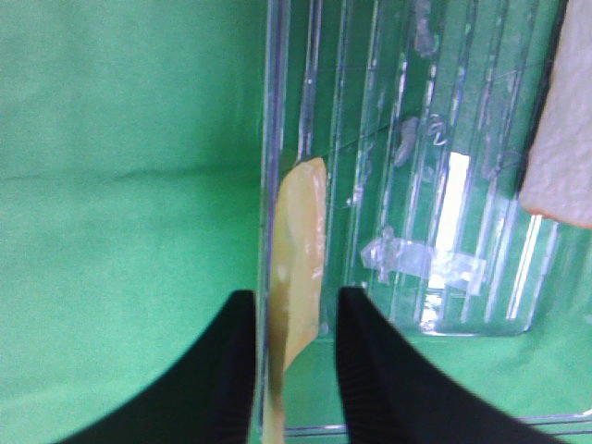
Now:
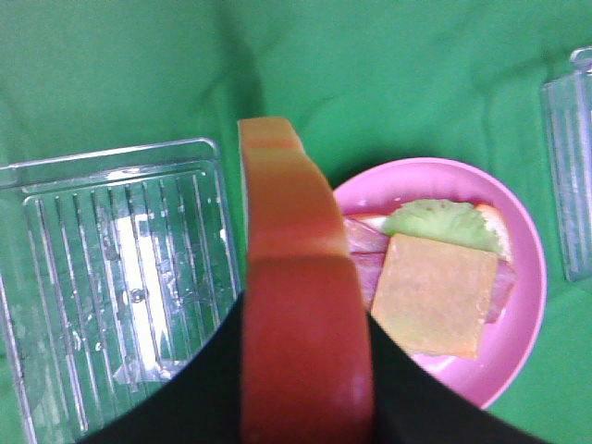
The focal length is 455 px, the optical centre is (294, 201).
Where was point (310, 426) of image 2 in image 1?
moved
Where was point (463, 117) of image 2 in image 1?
out of view
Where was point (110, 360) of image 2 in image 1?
[361, 226]
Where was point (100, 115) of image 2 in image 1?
out of view
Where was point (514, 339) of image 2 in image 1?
out of view
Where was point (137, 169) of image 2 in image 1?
out of view
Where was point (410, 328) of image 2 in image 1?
out of view
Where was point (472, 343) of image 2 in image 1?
out of view
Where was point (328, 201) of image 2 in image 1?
moved
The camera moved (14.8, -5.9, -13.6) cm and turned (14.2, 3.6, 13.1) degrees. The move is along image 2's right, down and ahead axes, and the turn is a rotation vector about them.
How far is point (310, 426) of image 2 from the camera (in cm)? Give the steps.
Same point in image 1: it moved, so can't triangulate
Estimated depth ≈ 6.4 cm
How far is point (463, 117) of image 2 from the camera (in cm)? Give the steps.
Same point in image 1: out of view, so can't triangulate
Estimated depth ≈ 36.2 cm
